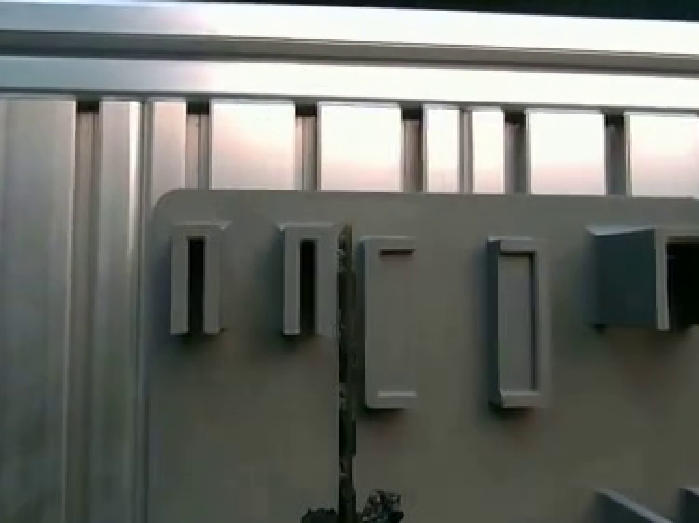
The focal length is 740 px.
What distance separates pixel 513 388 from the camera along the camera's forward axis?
0.264 metres

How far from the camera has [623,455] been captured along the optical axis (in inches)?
10.97

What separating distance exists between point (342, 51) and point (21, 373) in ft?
0.540

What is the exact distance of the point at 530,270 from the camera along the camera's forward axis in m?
0.265

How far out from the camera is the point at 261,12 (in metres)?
0.267

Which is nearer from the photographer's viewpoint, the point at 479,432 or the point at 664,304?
the point at 664,304

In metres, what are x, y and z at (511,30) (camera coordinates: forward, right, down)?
(0.282, 0.061, -0.088)

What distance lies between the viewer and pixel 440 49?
0.278 metres

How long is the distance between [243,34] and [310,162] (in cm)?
5.3

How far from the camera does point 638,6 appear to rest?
1.169 metres

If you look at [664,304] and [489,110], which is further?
[489,110]

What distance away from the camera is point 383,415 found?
0.265 metres

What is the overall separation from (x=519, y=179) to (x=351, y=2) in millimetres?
881

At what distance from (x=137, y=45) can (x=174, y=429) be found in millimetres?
139

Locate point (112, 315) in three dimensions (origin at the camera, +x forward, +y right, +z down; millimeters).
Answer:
(257, -84, 19)

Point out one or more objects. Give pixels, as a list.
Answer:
- ram (347, 369)

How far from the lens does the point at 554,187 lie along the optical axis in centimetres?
28.3
